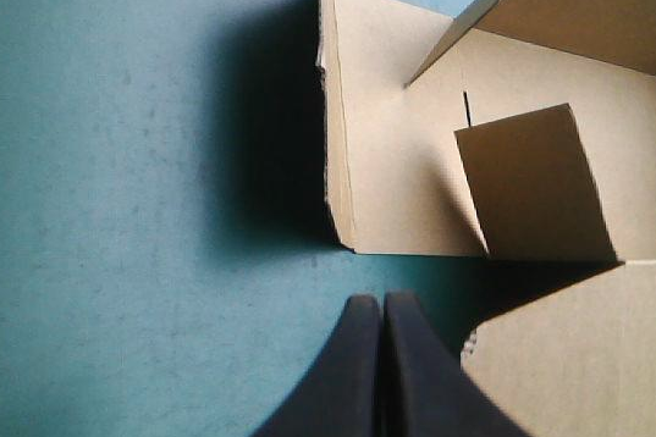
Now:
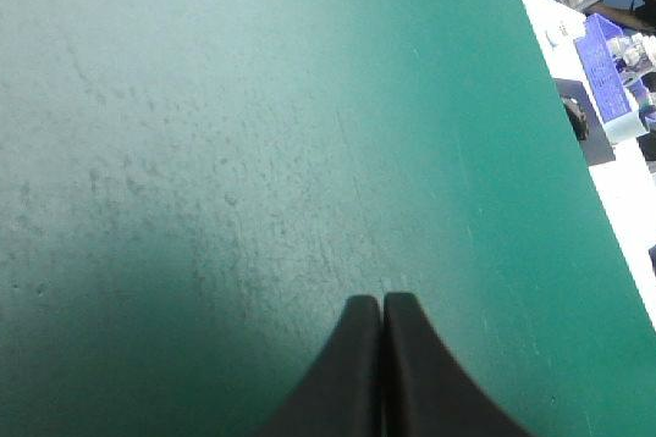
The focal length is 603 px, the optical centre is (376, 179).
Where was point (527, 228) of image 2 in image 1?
out of view
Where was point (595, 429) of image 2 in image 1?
out of view
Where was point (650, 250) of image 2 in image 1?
out of view
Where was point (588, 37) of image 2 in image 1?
out of view
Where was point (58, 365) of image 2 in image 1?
[472, 313]
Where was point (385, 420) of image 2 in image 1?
on the gripper
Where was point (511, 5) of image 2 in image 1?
out of view
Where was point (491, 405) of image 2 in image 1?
on the gripper
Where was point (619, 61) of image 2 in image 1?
out of view
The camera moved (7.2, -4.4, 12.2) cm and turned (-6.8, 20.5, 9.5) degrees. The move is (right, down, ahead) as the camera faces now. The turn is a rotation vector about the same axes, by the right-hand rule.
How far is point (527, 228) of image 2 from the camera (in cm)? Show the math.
Same point in image 1: out of view, so can't triangulate
Depth ≈ 67.0 cm
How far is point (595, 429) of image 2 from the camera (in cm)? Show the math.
Same point in image 1: out of view, so can't triangulate
Depth ≈ 62.5 cm
